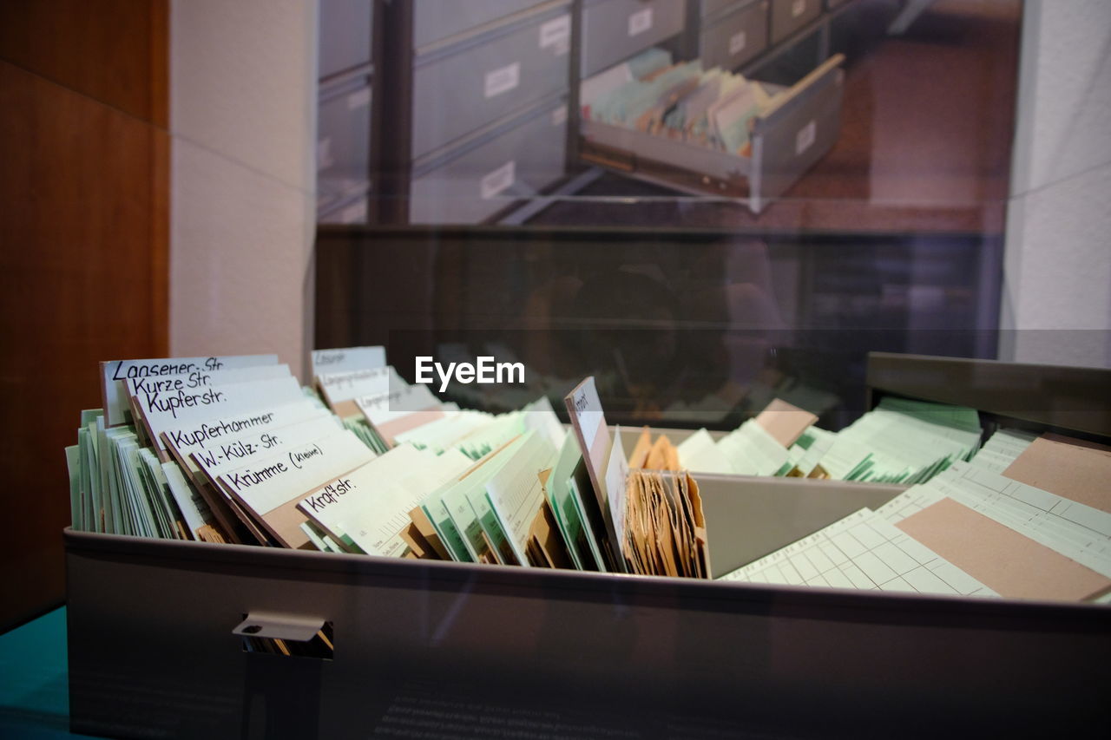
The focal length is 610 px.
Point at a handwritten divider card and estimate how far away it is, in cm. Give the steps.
Position in the image: (155, 370)
Opposite edges: (102, 392), (276, 355)
Size in pixels = √((276 - 102)² + (392 - 355)²) = 178 px
True size ≈ 14.0 cm
Distance = focal length · true size / size in pixels = 610 · 14.0 / 178 = 48.0 cm
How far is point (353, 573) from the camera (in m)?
0.389
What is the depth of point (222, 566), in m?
0.402
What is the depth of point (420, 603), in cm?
38.5
